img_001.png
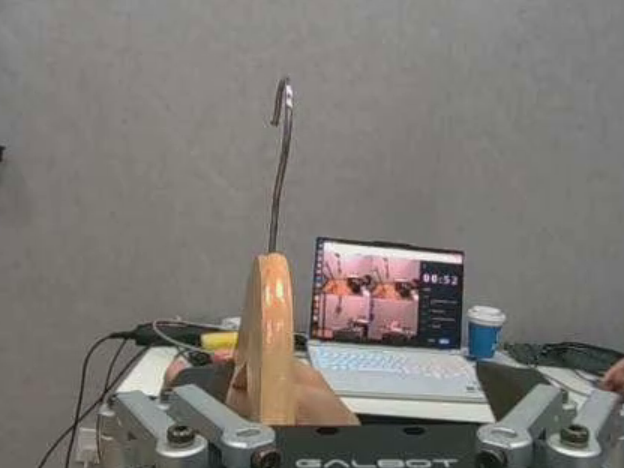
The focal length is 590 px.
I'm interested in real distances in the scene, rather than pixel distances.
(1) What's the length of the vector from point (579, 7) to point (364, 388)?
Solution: A straight line from point (579, 7) to point (364, 388) would be 3.6 ft long.
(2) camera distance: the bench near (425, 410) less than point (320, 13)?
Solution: Yes.
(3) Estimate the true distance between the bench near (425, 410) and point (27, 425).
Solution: A string stretched from the bench near (425, 410) to point (27, 425) would measure 3.4 ft.
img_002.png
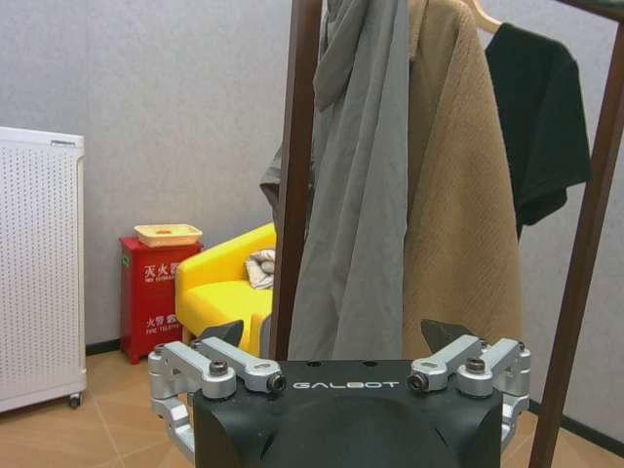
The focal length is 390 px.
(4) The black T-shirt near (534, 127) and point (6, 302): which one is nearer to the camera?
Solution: Between point (6, 302) and the black T-shirt near (534, 127), the nearer to the camera turns out to be the black T-shirt near (534, 127).
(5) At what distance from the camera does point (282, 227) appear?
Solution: In camera coordinates, point (282, 227) has a depth of 2.1 ft.
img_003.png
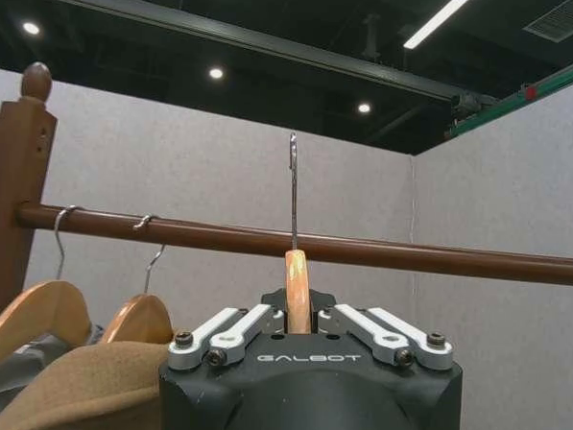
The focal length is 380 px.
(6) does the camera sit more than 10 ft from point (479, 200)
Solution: No.
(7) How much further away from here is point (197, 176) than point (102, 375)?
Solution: The range offset of point (197, 176) beyond point (102, 375) is 5.4 ft.
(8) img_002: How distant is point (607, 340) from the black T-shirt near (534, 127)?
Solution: The 3D distance between the black T-shirt near (534, 127) and point (607, 340) comes to 4.8 ft.
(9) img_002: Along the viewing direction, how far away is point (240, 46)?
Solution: Along the camera's viewing axis, point (240, 46) is 6.8 ft out.
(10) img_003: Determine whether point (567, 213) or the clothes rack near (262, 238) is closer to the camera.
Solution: Of point (567, 213) and the clothes rack near (262, 238), the shallower in depth is the clothes rack near (262, 238).
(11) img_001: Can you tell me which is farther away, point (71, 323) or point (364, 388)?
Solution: Of point (71, 323) and point (364, 388), the more remote from the camera is point (71, 323).
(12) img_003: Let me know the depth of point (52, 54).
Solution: The camera is separated from point (52, 54) by 15.6 ft.
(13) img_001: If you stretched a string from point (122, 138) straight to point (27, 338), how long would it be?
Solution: distance from point (122, 138) to point (27, 338) is roughly 1.8 ft
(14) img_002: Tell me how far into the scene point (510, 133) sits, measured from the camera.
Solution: The camera sees point (510, 133) at a depth of 1.7 ft.
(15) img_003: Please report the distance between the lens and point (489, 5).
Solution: Point (489, 5) has a depth from the camera of 10.1 ft.
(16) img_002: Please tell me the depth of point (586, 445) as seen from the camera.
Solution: The estimated depth of point (586, 445) from the camera is 5.1 ft.
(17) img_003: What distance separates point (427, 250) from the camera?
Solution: The picture puts point (427, 250) at a depth of 1.1 ft.
